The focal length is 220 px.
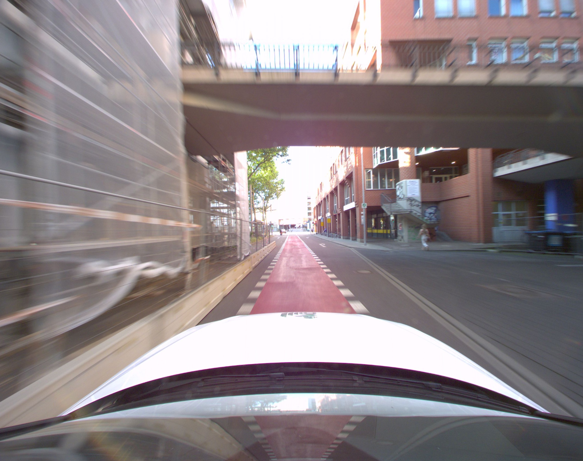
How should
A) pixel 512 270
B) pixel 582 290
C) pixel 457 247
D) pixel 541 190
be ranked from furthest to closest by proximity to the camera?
pixel 541 190 → pixel 457 247 → pixel 512 270 → pixel 582 290

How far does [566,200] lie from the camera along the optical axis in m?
14.2

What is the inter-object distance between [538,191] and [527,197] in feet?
3.08

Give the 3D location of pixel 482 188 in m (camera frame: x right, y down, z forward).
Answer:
(13.20, -2.82, 15.42)

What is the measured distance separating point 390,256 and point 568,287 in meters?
6.61

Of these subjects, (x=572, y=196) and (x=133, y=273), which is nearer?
(x=133, y=273)

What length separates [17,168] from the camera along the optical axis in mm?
3736

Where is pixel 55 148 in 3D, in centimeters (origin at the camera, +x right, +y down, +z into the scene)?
(-278, -92, 253)

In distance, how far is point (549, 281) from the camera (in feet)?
19.3

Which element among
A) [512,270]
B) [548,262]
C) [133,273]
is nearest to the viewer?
[133,273]

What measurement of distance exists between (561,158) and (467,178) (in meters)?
5.02

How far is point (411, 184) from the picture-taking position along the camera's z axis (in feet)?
59.6

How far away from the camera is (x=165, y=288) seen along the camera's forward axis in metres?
6.08

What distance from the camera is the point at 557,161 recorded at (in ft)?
39.3

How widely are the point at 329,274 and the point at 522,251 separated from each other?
534 inches

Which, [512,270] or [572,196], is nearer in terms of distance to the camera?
[512,270]

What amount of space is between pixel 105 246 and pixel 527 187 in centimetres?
2348

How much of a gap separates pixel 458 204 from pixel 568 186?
5.82 m

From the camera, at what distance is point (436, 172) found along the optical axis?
25.7 m

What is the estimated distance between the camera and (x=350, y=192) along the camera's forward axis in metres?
26.0

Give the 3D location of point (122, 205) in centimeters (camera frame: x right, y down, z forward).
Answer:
(-273, -37, 345)

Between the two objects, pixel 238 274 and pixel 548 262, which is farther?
pixel 548 262

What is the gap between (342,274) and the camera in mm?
7376
